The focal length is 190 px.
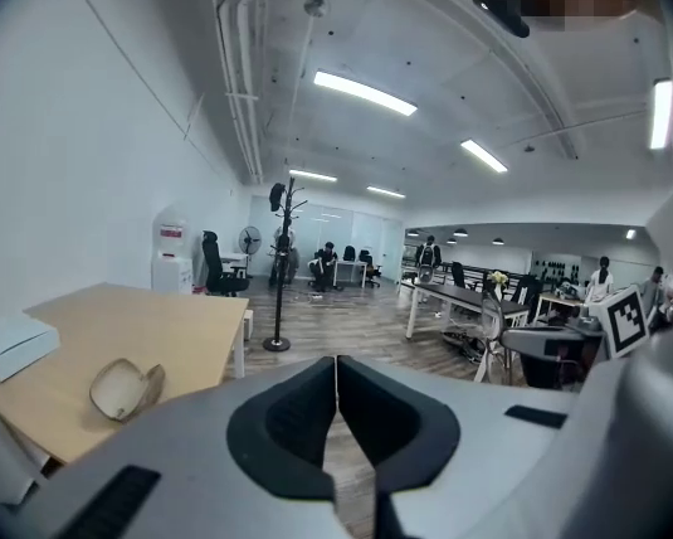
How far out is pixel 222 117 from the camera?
7.129 feet

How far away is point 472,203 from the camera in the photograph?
417.1 centimetres

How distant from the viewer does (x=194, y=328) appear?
0.61 meters

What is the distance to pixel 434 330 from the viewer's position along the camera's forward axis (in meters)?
2.75

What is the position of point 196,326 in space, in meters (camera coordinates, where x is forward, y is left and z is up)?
(0.625, 0.543, -0.231)

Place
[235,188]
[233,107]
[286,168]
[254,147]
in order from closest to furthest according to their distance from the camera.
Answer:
[233,107]
[254,147]
[235,188]
[286,168]

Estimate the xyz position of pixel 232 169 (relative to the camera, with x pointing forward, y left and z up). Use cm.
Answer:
(342.4, 224.5, 213.7)

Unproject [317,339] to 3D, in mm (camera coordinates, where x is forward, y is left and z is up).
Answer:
(2219, 225, -849)

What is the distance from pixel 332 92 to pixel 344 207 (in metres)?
3.31

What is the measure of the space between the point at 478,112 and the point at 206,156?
4.39m

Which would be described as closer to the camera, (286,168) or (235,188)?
(235,188)

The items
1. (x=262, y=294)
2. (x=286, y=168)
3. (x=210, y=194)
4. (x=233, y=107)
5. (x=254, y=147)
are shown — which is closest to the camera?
(x=233, y=107)

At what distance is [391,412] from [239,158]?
503.7 cm

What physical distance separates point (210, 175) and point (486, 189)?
603.0cm

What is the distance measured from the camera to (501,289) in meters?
1.63

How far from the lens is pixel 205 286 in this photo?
2343 millimetres

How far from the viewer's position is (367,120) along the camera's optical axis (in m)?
3.13

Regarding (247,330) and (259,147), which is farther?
(259,147)

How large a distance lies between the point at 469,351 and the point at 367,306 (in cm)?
205.5

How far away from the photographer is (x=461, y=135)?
9.493 feet

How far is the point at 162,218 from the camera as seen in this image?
1.29 meters

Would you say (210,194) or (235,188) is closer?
(210,194)

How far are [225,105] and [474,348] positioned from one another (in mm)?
5068
